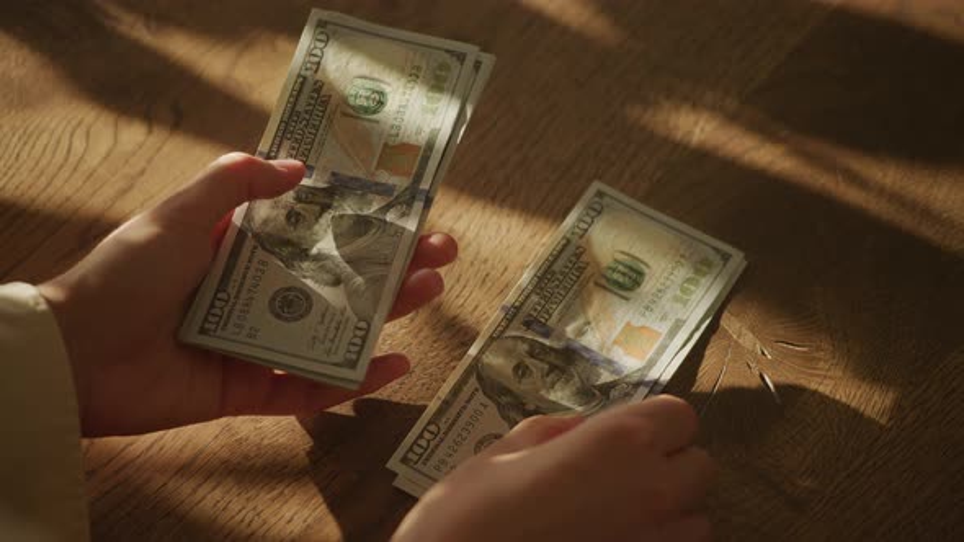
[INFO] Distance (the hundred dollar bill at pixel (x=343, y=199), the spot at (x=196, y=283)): 75 millimetres
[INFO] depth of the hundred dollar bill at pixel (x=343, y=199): 654 millimetres
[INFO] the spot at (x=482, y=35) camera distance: 707 millimetres
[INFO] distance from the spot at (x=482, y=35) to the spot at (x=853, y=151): 171 millimetres
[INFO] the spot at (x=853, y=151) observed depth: 678 millimetres
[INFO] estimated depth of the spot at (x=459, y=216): 663 millimetres
